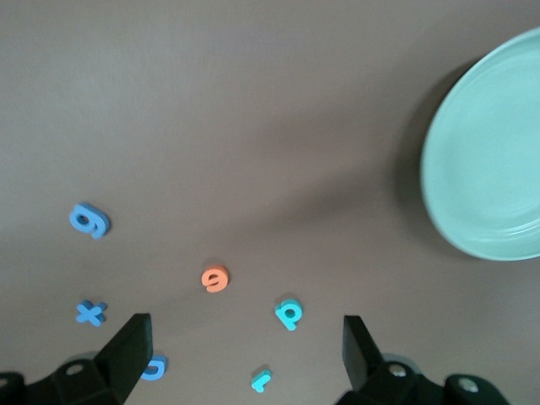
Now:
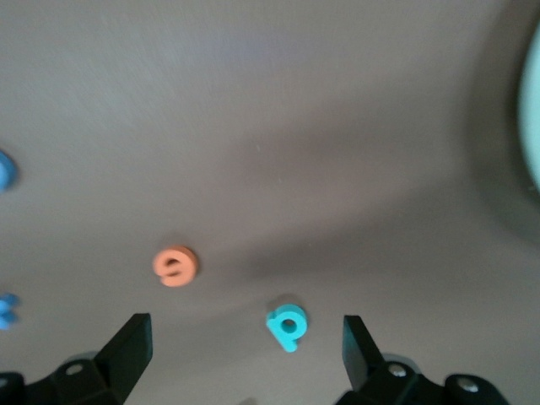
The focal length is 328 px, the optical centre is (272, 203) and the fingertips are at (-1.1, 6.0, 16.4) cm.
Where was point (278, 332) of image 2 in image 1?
[282, 317]
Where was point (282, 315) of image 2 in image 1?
[285, 306]
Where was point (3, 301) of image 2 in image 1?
[98, 307]
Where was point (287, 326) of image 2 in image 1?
[288, 313]
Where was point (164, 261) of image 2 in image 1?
[208, 277]
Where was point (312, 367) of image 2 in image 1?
[307, 340]
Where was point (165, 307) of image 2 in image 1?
[208, 306]
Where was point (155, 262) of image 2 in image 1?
[203, 277]
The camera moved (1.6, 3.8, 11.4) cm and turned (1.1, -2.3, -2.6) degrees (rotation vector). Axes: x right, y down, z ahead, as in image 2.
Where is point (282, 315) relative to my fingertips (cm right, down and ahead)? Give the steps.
Same point in image 1: (285, 306)
Lens distortion: small, but there's too little parallax to triangulate reliably
Depth by eye: about 22.1 cm
Right of the camera = (x - centre x) * depth / focal length = (282 - 272) * 22.1 / 328 = 0.7 cm
Down from the camera = (y - centre y) * depth / focal length = (315 - 203) * 22.1 / 328 = 7.5 cm
Offset = (right, down, depth) - fingertips = (0.7, 7.5, 22.1) - (-1.1, 6.0, 16.4) = (1.8, 1.5, 5.7) cm
Would the fingertips close on that exact spot? no
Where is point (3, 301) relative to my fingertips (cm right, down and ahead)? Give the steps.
Same point in image 1: (98, 307)
Lens distortion: small
With the camera's turn undone = (98, 307) rotated by (-1.1, 2.3, 2.6) degrees = (109, 304)
Parallax in x = 109 - 3 = 106 px
Pixels from centre = 109 - 272 = -163 px
Depth = (focal length * move right - pixels from centre * move ahead) / parallax = (328 * 1.6 - (-163) * 11.4) / 106 = (524.8 - (-1858.2)) / 106 = 2383 / 106 = 22.5 cm
Right of the camera: about -18.6 cm
Down from the camera: about 6.8 cm
Offset = (right, down, depth) - fingertips = (-18.6, 6.8, 22.5) - (-1.1, 6.0, 16.4) = (-17.5, 0.8, 6.1) cm
Would the fingertips close on that exact spot? no
